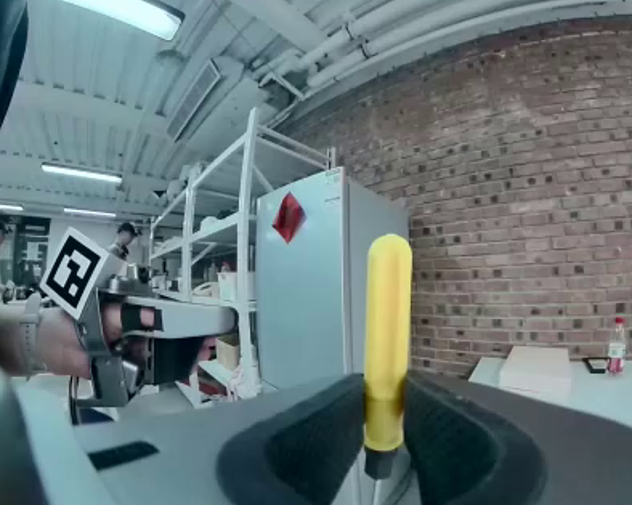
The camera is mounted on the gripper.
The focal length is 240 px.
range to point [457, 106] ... 1.085 m
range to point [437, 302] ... 1.123 m
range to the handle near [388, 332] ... 0.101 m
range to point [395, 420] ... 0.099 m
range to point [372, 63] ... 1.318 m
